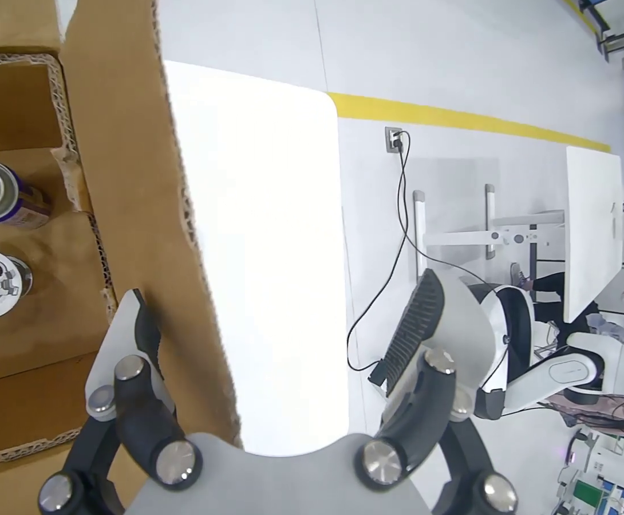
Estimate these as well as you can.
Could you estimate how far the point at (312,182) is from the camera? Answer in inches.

17.1 inches.

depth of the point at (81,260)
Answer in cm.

27.9 centimeters.

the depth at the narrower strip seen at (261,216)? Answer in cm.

39.1 centimeters.

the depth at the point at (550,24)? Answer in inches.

94.6 inches.

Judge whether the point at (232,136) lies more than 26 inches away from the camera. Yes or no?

No.

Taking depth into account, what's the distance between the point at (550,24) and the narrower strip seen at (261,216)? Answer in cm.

360.2 centimeters.

